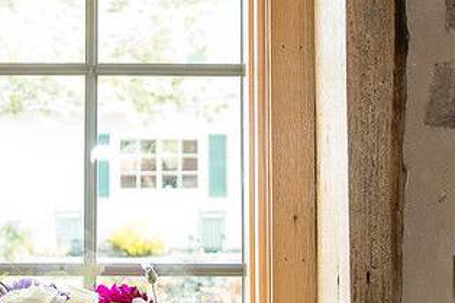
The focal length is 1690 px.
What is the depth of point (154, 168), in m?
2.016
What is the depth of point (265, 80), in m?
1.994
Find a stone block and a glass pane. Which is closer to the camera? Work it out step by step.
Stone block: pixel (445, 96), depth ≈ 182.1 cm
Glass pane: pixel (164, 190), depth ≈ 201.3 cm
Depths: 182.1 < 201.3
Answer: stone block
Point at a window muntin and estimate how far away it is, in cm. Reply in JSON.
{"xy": [90, 79], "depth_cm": 203.2}
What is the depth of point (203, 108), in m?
2.033
